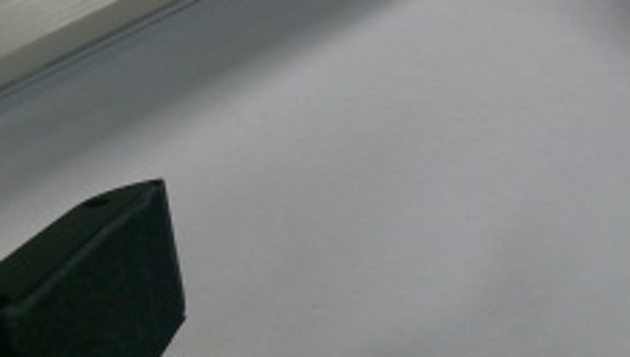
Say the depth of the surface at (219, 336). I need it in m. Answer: 0.156 m
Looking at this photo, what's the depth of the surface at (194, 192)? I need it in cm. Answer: 18.5 cm
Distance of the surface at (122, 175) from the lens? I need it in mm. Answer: 191 mm
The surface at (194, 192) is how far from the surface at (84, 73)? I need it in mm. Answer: 68 mm
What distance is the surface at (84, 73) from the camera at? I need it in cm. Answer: 22.0 cm
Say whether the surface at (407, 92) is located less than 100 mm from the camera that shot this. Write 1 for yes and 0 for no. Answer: 0
